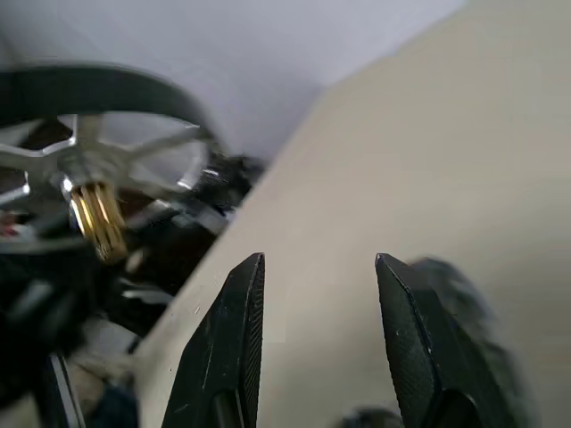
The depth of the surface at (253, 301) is 79 millimeters.
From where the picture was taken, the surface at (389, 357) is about 88 millimeters away.
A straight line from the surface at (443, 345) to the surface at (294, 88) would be 869 millimeters long.
